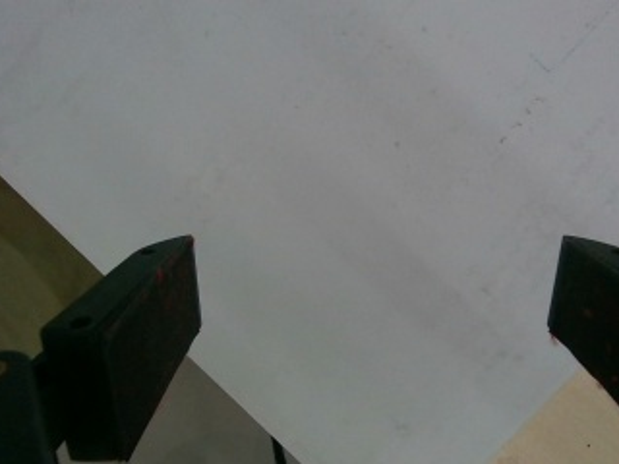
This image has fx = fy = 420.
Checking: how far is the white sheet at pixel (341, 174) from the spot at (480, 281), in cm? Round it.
Somewhere around 9 centimetres.
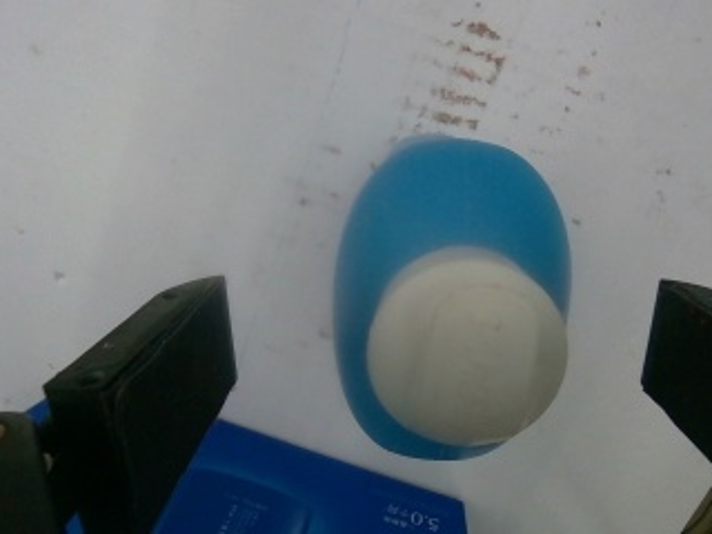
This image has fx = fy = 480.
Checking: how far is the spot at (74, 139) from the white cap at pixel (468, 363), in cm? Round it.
Somewhere around 28 centimetres.
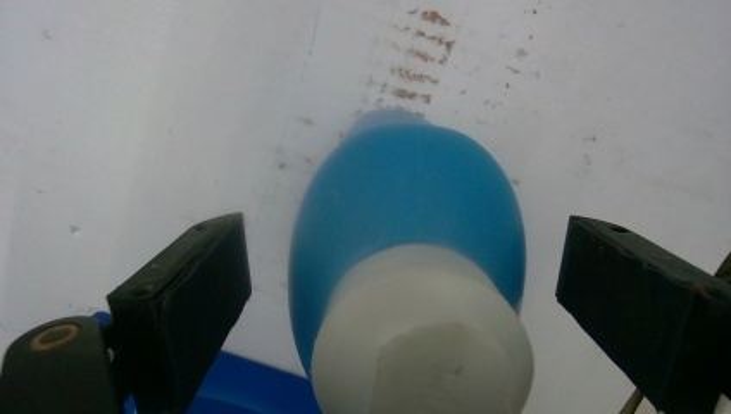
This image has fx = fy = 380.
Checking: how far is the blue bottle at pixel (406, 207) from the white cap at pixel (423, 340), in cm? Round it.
Somewhere around 3 centimetres.
